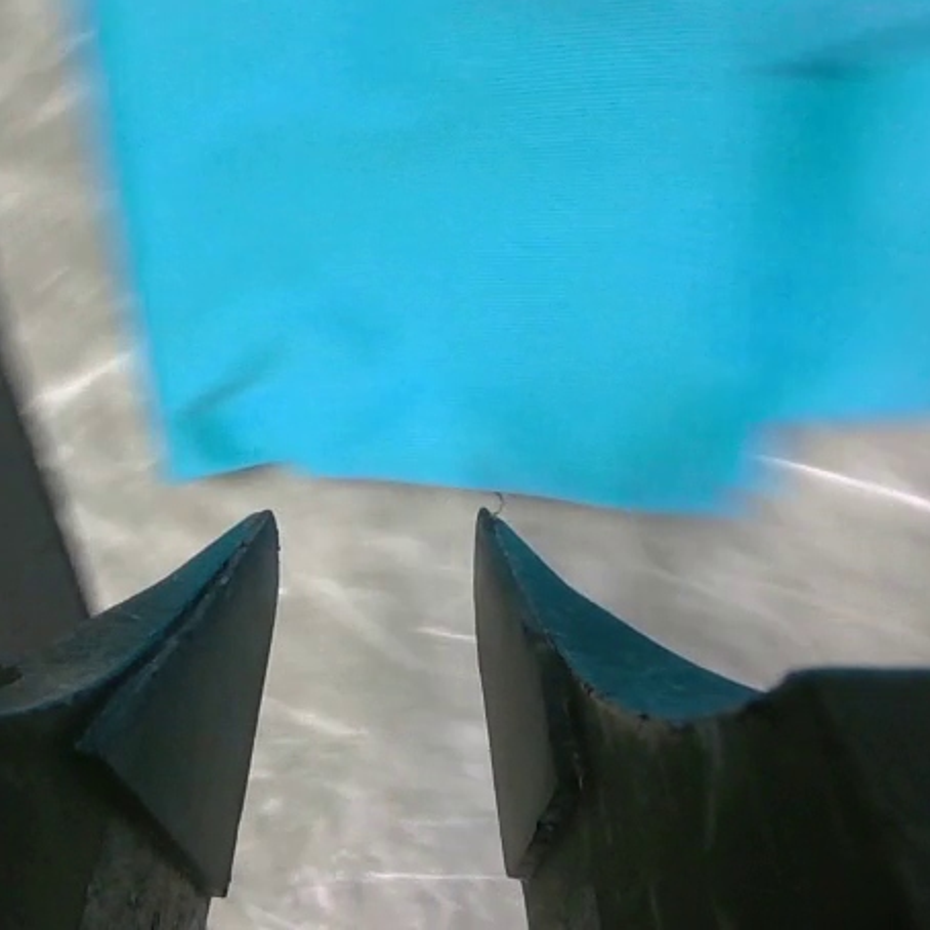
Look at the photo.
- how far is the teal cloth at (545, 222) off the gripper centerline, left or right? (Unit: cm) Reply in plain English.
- For the teal cloth at (545, 222): 4.0 centimeters right.
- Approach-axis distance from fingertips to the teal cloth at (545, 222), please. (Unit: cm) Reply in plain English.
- About 8.3 centimeters along the axis.
